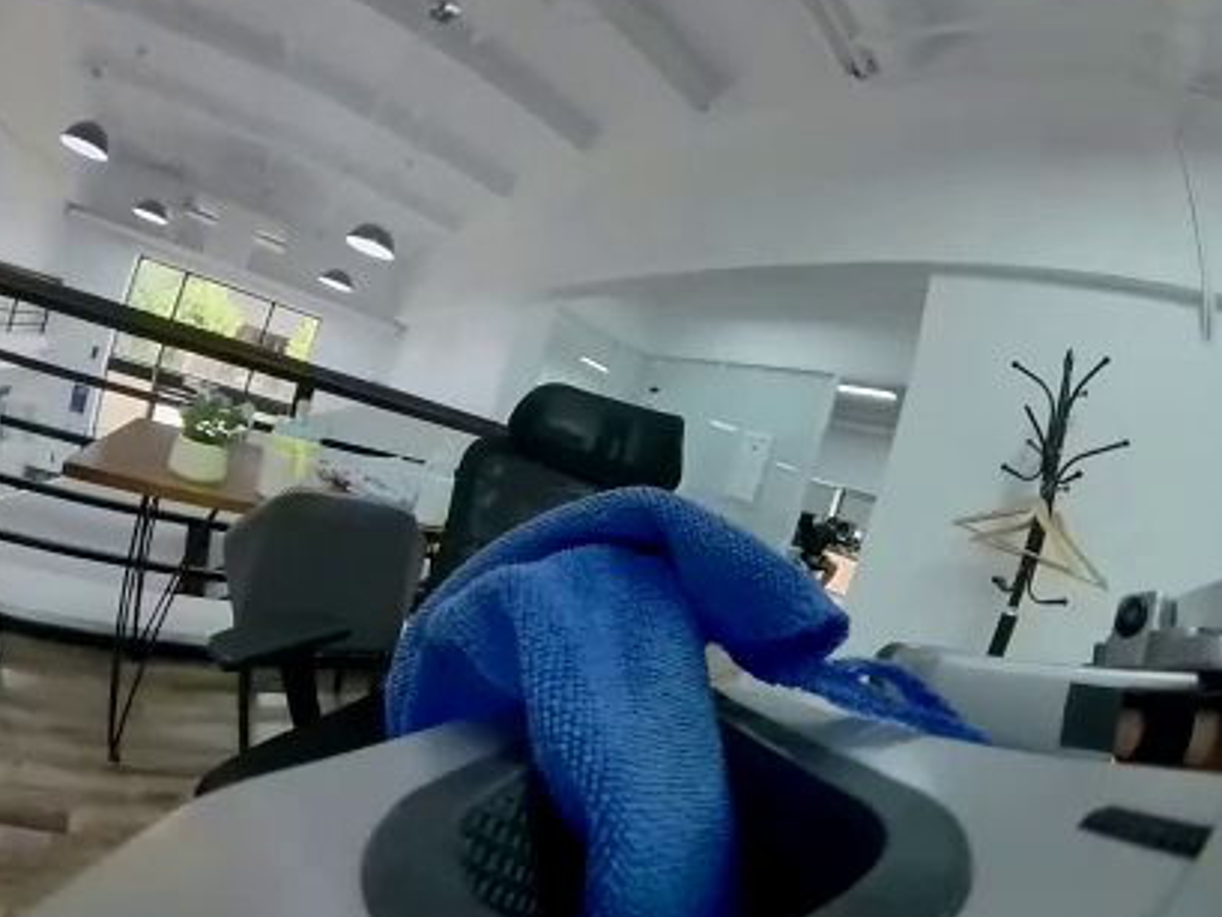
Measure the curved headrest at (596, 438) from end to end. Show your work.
True size ≈ 35.0 cm
Edges: (511, 414), (683, 464)
Apparent size = √((683 − 511)² + (464 − 414)²) = 179 px
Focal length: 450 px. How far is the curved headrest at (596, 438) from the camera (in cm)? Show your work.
Distance = focal length × true size / apparent size = 450 × 35.0 / 179 = 88.0 cm
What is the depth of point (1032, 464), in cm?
123.3
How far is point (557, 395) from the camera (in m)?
0.883
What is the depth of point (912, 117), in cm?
164.2
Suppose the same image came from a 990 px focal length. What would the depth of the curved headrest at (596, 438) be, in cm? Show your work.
Distance = focal length × true size / apparent size = 990 × 35.0 / 179 = 193.6 cm
